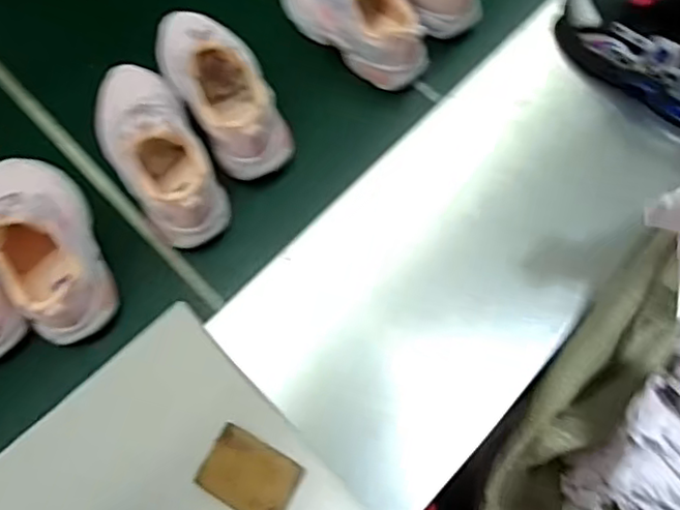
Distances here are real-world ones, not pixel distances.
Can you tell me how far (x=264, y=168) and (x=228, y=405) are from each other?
0.732 feet

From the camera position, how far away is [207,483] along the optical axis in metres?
0.542

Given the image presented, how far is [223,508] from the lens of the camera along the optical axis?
0.540m

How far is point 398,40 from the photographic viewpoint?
0.650 metres

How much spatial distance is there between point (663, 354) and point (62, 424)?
1.743 feet

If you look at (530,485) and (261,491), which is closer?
(261,491)

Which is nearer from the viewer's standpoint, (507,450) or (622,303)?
(622,303)

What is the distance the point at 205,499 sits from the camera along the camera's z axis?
1.781ft

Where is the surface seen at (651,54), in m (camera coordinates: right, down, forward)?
(0.305, -0.196, 0.617)

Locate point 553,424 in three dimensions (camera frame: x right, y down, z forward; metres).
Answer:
(0.188, 0.146, 0.596)

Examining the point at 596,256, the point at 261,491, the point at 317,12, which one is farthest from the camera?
the point at 317,12

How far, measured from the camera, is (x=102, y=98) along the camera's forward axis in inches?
26.21

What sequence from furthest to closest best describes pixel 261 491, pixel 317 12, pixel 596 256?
pixel 317 12, pixel 596 256, pixel 261 491

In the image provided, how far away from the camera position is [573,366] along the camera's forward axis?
1.873 ft

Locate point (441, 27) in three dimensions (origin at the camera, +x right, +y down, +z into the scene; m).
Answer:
(0.113, -0.253, 0.705)

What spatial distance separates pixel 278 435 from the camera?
0.561 m

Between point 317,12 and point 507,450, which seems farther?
point 317,12

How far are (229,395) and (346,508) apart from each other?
129 millimetres

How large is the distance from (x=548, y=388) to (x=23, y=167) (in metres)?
0.525

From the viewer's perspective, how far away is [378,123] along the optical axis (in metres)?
0.696

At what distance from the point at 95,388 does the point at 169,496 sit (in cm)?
11.1

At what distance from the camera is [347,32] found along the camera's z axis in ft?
2.186
